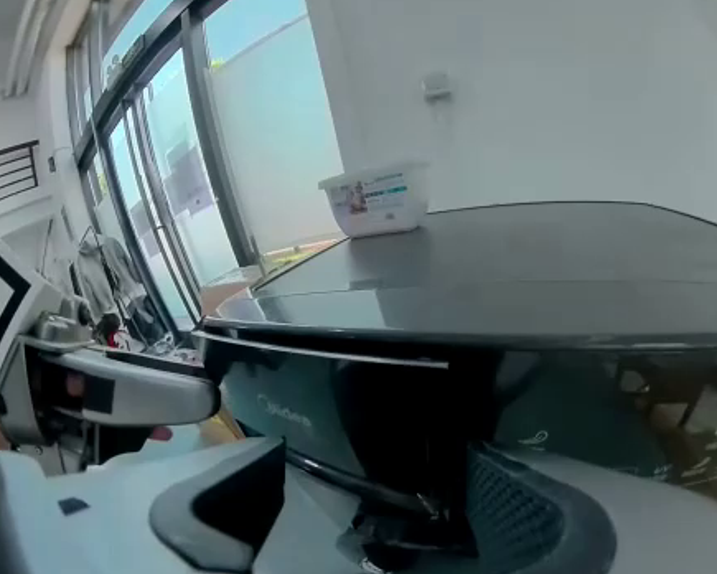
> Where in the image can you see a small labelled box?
(x=373, y=197)
